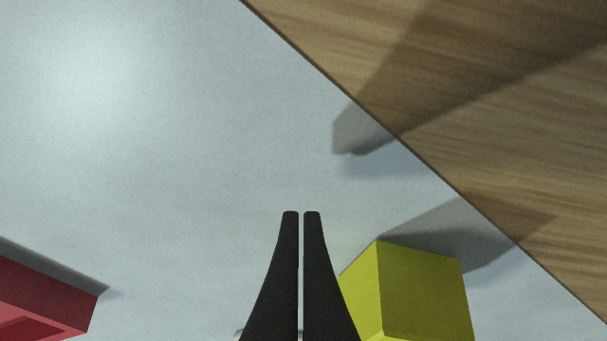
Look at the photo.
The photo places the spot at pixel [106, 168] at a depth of 139 millimetres.
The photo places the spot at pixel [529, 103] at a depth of 116 millimetres.
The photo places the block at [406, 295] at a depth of 154 millimetres.
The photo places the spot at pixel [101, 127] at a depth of 125 millimetres.
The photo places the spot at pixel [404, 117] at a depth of 121 millimetres.
